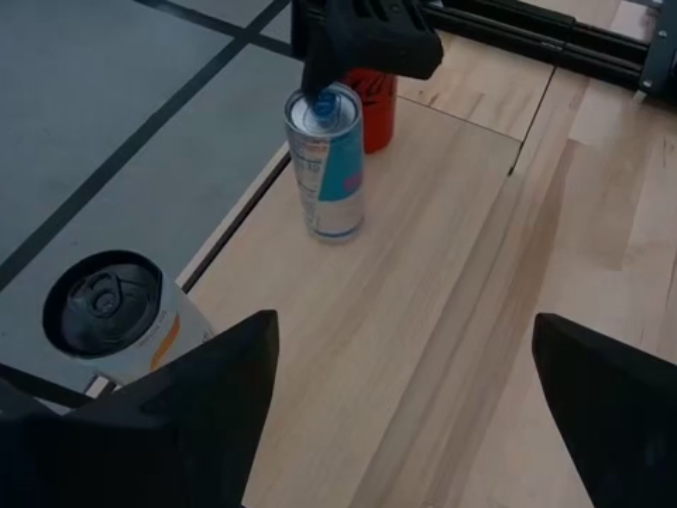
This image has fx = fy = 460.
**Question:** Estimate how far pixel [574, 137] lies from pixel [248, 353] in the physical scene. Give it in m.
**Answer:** 0.544

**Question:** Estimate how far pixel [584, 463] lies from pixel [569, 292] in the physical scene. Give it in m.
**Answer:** 0.375

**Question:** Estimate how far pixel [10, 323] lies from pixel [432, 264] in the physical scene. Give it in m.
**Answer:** 1.401

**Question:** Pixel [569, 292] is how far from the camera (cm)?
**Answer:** 41.8

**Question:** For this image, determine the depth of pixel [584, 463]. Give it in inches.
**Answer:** 3.4

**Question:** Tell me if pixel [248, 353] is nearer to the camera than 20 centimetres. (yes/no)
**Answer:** yes

